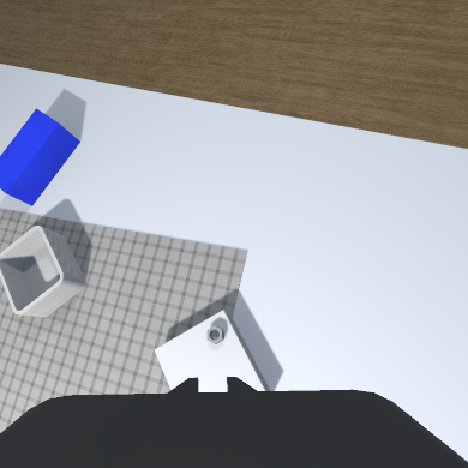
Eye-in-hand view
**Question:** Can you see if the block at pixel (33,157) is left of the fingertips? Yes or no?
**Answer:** yes

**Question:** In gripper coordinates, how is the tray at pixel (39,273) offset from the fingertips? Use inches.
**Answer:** 9.3 inches to the left, 1.4 inches up, 11.9 inches forward

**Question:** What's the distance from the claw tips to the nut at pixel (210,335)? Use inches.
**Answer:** around 7.3 inches

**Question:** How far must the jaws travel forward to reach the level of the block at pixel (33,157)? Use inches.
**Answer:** around 11.9 inches

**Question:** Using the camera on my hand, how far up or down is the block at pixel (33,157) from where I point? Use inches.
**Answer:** 7.6 inches up

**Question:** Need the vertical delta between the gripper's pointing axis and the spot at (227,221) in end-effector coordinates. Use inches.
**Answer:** 4.0 inches up

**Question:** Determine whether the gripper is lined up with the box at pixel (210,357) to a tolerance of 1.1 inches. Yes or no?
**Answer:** no

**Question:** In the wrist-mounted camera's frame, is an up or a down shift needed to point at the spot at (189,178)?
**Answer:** up

